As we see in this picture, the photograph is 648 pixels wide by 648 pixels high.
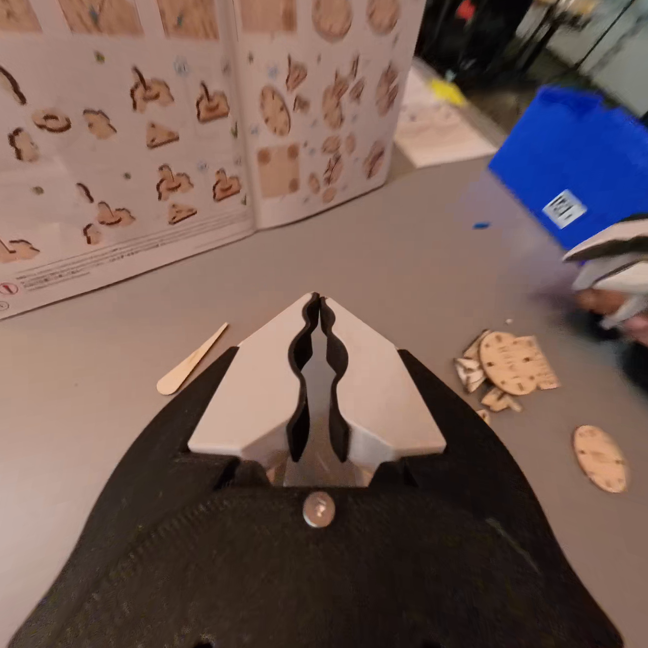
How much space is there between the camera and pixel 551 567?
0.153 feet

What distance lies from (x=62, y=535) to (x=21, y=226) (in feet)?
0.514

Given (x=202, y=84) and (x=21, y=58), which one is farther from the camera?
(x=202, y=84)

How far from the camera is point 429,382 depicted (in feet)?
0.271

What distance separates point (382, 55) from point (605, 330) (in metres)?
0.393

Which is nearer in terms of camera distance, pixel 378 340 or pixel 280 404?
pixel 280 404

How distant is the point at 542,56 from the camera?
12.585 feet

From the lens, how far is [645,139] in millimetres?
421

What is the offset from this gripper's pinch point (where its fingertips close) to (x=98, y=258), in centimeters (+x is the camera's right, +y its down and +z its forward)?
(-14.5, -2.7, 2.2)

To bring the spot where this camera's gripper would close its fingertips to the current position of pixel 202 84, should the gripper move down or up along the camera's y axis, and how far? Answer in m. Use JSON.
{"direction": "up", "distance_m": 0.125}

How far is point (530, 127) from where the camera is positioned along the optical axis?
1.238ft

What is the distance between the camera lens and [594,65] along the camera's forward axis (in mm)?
3732

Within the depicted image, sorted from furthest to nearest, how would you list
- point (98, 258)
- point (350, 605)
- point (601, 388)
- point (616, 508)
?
point (601, 388) → point (616, 508) → point (98, 258) → point (350, 605)

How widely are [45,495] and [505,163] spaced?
0.606 meters

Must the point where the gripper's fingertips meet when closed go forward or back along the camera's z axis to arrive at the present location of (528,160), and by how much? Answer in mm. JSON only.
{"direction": "forward", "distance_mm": 241}

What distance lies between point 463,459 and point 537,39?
5.652 metres

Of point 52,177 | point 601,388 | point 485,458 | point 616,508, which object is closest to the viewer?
point 485,458

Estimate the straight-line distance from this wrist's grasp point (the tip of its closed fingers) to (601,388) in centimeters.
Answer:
33.2

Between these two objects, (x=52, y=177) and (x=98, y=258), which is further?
(x=98, y=258)

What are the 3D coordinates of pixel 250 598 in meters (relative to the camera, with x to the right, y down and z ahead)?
(-0.011, 0.041, 0.040)

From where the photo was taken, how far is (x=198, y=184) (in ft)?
0.620

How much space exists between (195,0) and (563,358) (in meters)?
0.406

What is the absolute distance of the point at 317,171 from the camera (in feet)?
0.814

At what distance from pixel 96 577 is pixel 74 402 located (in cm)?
14.9

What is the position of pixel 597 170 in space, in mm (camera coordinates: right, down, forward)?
(339, -189, 336)

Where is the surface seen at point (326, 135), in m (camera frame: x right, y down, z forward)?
(0.002, -0.161, 0.233)

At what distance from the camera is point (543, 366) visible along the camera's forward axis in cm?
27.3
